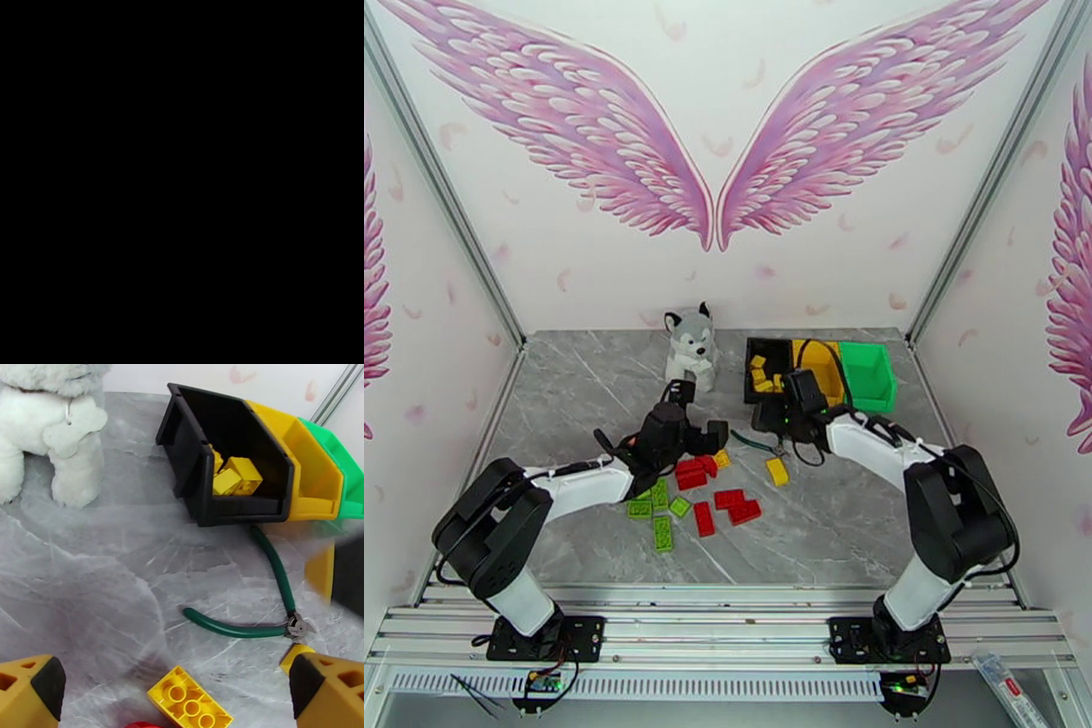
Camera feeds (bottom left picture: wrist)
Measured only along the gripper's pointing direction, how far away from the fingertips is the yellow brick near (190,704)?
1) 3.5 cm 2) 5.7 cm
1

